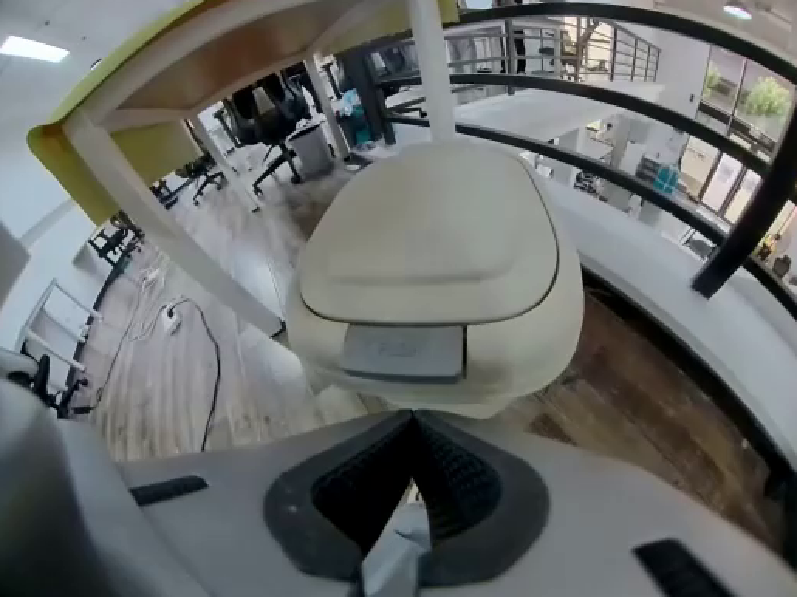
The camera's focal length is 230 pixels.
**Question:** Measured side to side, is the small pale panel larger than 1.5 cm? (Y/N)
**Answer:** Y.

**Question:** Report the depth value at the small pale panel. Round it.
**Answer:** Estimated at 12 cm.

